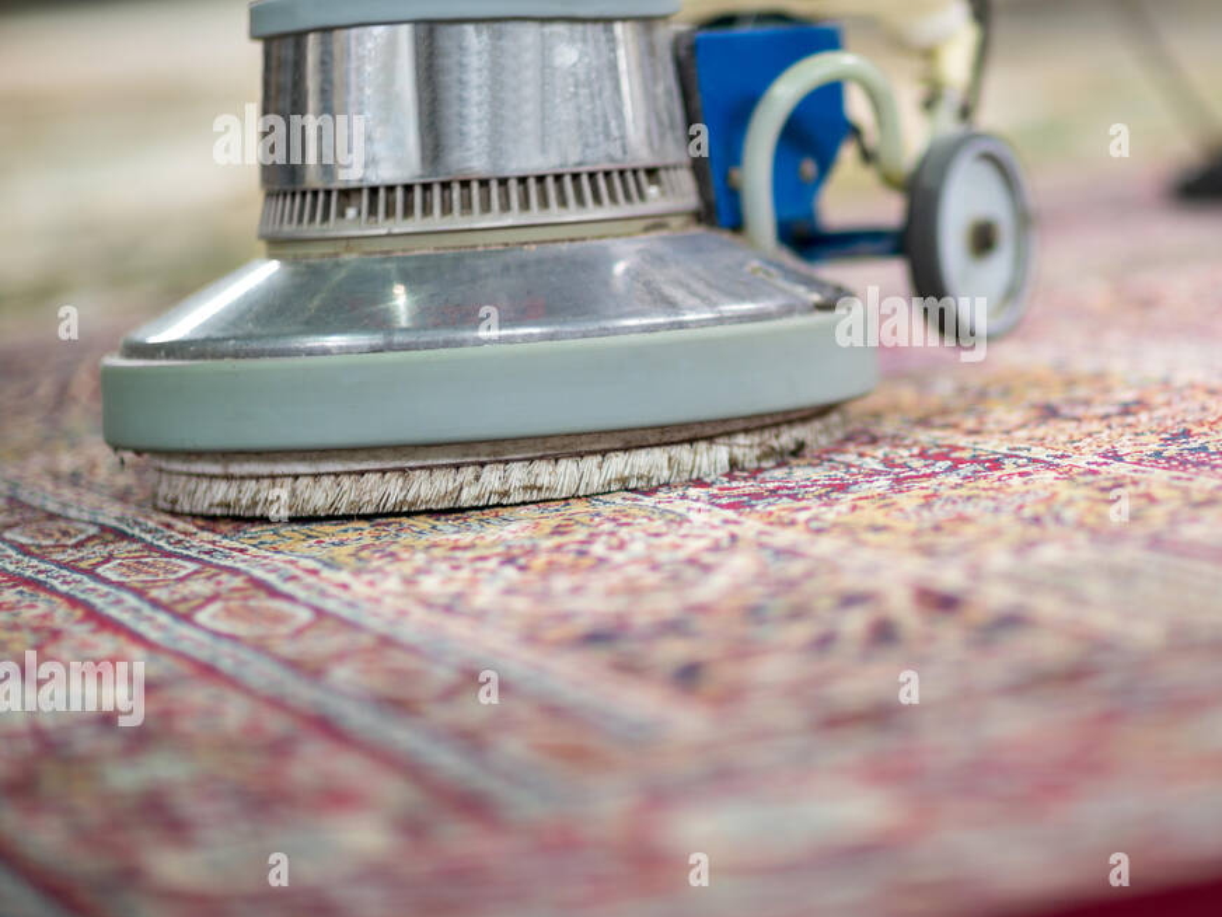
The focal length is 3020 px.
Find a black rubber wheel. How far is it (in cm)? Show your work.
Pixel: (970, 234)
Opposite edges: (963, 131), (977, 337)
Apparent size = sqrt((977 - 963)^2 + (337 - 131)^2) = 206 px
Real size ≈ 13.1 cm
Distance from the camera = focal length * real size / apparent size = 3020 * 13.1 / 206 = 192.0 cm
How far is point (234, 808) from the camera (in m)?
1.257
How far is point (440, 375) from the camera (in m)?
1.649
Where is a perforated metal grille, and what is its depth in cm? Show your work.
Pixel: (478, 202)
Opposite edges: (259, 220), (692, 187)
Apparent size = sqrt((692 - 259)^2 + (220 - 187)^2) = 434 px
Real size ≈ 24.9 cm
Distance from the camera = focal length * real size / apparent size = 3020 * 24.9 / 434 = 173.3 cm
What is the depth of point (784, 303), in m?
1.758
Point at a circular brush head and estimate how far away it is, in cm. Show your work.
Pixel: (475, 470)
Opposite edges: (159, 497), (837, 436)
Apparent size = sqrt((837 - 159)^2 + (497 - 436)^2) = 681 px
Real size ≈ 38.2 cm
Distance from the camera = focal length * real size / apparent size = 3020 * 38.2 / 681 = 169.4 cm
